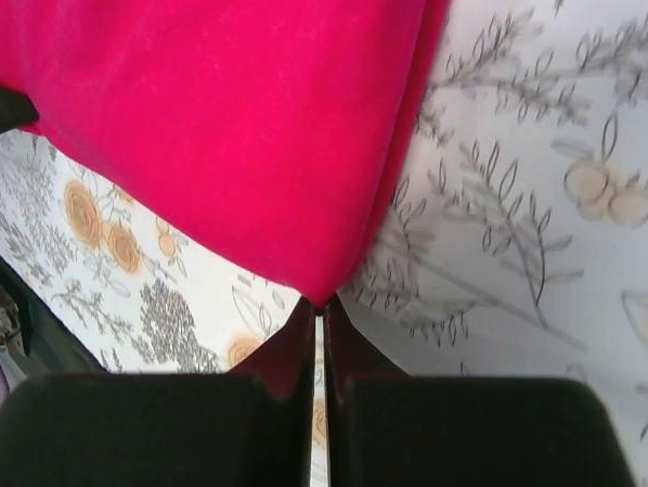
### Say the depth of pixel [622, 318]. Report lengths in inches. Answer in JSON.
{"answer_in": 4.0}

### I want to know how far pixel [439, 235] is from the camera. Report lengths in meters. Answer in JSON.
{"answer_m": 0.123}

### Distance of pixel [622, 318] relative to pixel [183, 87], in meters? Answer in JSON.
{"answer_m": 0.150}

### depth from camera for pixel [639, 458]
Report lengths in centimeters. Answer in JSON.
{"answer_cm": 10.9}

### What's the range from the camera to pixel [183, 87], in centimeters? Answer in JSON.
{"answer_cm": 15.0}

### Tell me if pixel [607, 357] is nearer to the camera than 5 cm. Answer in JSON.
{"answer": false}

